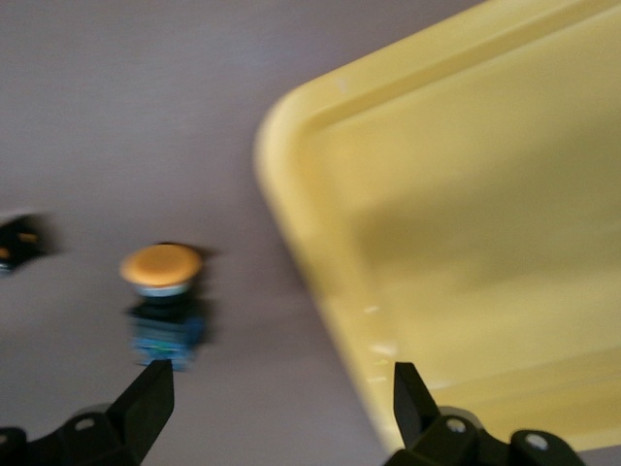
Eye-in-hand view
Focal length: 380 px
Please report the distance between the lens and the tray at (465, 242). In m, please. 0.215 metres
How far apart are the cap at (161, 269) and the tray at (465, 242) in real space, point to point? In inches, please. 6.9 inches
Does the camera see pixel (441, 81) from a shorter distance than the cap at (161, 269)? yes
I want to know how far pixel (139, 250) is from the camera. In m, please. 0.240 metres
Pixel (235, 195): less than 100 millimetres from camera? no
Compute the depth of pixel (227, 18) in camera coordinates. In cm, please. 18.2 centimetres
